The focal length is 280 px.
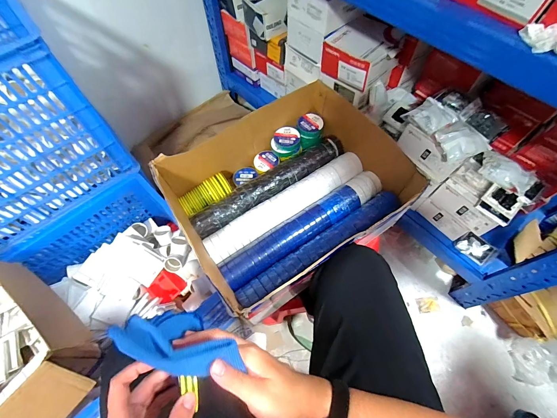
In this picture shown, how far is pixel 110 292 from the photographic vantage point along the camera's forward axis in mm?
827

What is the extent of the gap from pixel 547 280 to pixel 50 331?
1135 mm

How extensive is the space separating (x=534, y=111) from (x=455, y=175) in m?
0.260

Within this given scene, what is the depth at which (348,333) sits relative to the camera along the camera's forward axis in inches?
14.59

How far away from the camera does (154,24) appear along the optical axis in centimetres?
102.3

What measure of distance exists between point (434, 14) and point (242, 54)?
795mm

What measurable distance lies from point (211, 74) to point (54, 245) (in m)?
0.950

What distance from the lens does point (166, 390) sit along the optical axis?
0.349 meters

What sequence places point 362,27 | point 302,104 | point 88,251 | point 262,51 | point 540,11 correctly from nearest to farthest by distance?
point 540,11, point 302,104, point 362,27, point 88,251, point 262,51

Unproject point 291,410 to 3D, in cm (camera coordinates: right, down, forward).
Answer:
(1.3, 20.9, 28.8)

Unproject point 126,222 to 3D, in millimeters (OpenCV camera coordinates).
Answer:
(-508, 44, 928)

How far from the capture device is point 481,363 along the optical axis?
0.915 metres

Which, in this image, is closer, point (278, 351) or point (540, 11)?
point (540, 11)

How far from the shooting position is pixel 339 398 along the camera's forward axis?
1.001 feet

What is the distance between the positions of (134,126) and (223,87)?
457 mm

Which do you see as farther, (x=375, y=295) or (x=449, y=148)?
(x=449, y=148)

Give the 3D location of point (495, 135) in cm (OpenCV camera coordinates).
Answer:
(58.2, -19.6, 74.2)

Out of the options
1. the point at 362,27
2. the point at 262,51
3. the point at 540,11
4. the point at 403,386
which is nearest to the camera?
the point at 403,386

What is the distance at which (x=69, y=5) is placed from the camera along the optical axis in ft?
2.681

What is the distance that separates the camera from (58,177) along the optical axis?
706 mm

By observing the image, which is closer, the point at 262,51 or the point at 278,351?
the point at 278,351

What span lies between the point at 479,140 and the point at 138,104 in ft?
4.034

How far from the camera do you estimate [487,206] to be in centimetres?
74.3
